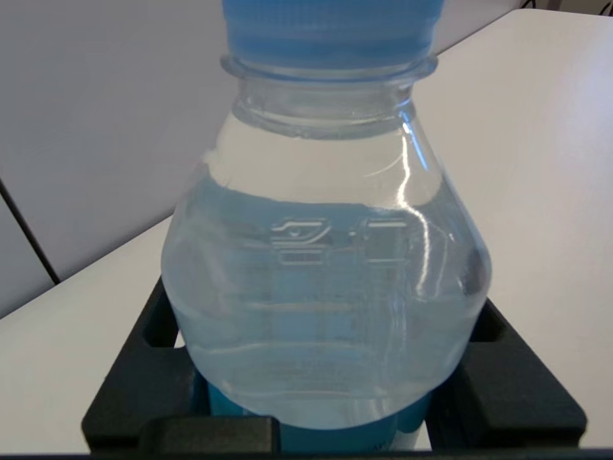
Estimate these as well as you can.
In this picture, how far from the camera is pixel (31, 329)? Pixel (31, 329) is at a depth of 0.236 m.
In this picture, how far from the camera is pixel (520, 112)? Pixel (520, 112) is at a depth of 0.447 m.
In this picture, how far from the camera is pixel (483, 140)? Pixel (483, 140) is at a depth of 0.401 m.
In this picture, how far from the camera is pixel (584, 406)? Pixel (584, 406) is at a depth of 0.200 m.
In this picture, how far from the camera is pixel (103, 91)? Pixel (103, 91) is at a depth of 0.237 m.
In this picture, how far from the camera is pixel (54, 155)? Pixel (54, 155) is at a depth of 0.229 m.
